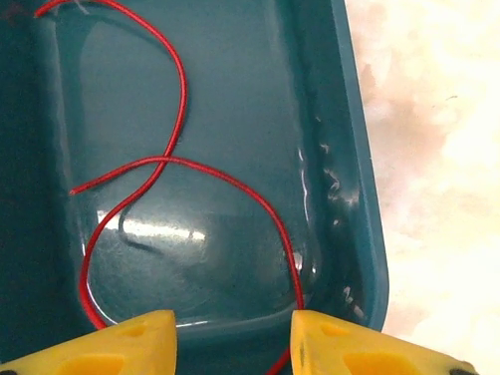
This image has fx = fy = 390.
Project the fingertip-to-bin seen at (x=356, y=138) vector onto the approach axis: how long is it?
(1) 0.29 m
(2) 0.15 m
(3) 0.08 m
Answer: 3
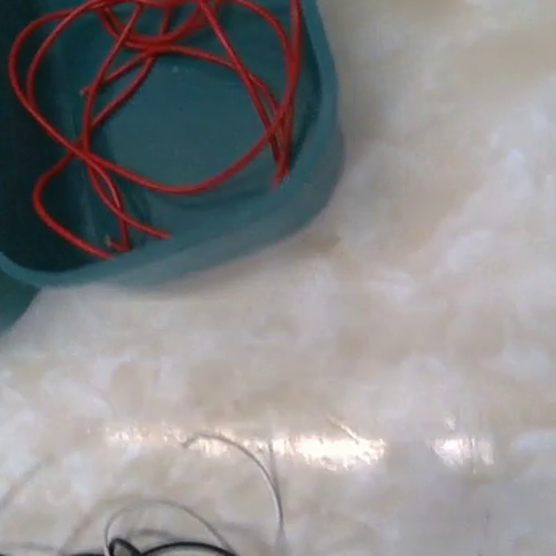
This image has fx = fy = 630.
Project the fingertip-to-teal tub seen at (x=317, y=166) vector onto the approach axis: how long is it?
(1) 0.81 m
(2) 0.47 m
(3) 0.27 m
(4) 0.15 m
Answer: 4
